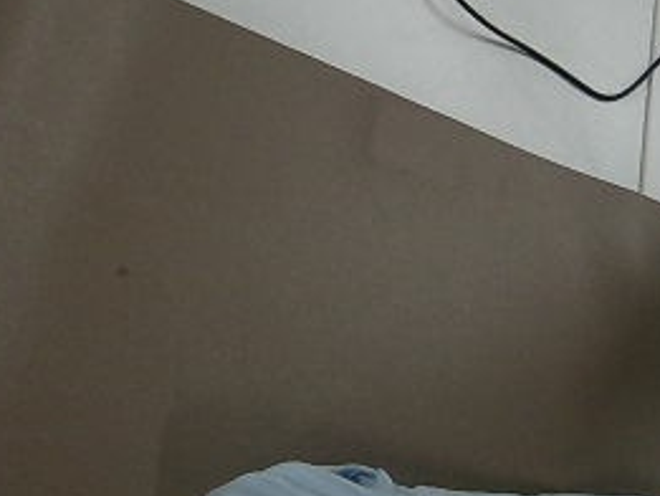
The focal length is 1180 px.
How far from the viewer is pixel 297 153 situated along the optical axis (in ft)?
1.50

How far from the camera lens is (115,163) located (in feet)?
1.39

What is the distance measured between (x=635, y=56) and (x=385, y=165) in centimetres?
29.5

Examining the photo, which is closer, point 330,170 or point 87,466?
point 87,466

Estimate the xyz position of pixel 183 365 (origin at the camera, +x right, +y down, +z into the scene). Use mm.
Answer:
(-51, 40, 411)

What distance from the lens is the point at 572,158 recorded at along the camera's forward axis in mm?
658

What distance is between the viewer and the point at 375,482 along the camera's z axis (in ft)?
1.30

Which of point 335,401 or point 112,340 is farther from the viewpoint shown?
point 335,401

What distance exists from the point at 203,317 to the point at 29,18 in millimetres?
126

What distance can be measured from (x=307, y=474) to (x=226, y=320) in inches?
2.76

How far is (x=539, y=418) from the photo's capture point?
466mm

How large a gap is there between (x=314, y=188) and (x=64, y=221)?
99mm

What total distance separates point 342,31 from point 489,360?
0.750 ft

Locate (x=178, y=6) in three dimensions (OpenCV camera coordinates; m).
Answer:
(-0.059, -0.095, 0.456)

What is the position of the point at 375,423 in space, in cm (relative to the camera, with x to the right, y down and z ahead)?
(1.7, 6.4, 43.6)

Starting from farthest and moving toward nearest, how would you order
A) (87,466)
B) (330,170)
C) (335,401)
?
1. (330,170)
2. (335,401)
3. (87,466)

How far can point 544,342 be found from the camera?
0.48 metres

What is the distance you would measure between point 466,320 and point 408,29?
0.749 feet

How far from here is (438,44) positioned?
2.112 ft

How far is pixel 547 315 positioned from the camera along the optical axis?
48.3 centimetres

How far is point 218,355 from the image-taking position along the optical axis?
41.7 cm

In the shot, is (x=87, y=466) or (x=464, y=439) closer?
(x=87, y=466)

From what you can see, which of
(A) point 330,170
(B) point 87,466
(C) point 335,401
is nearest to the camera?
(B) point 87,466
